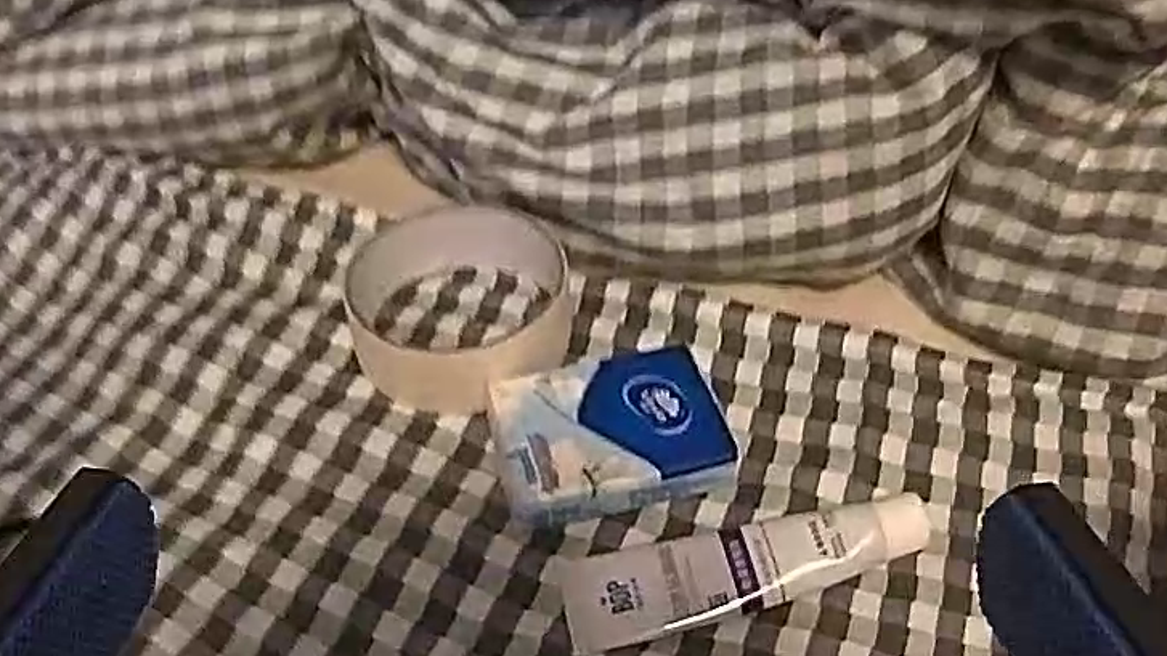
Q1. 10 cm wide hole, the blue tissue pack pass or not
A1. yes

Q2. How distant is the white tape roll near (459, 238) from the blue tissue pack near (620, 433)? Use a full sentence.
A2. The blue tissue pack near (620, 433) and the white tape roll near (459, 238) sit about 12 cm from each other.

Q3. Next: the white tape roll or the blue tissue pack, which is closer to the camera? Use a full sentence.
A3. Depth-wise, of the white tape roll and the blue tissue pack, the nearer is the blue tissue pack.

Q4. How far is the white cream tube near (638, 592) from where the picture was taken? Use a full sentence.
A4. The white cream tube near (638, 592) has a depth from the camera of 28 cm.

